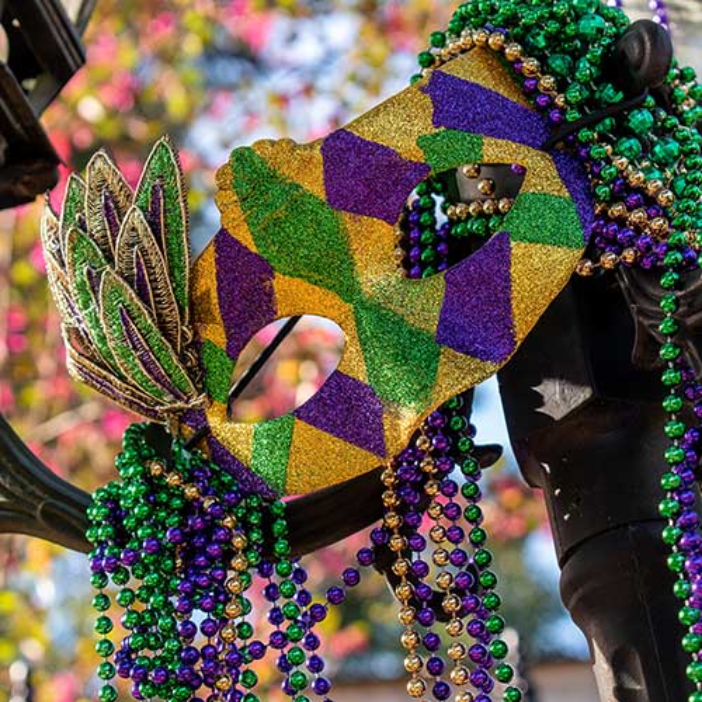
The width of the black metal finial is 0.035 m.
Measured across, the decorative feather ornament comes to 0.061 m.
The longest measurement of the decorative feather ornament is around 0.119 m.
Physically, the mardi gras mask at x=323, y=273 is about 0.238 m in length.
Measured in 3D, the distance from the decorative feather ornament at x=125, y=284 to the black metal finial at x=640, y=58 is 0.253 m.
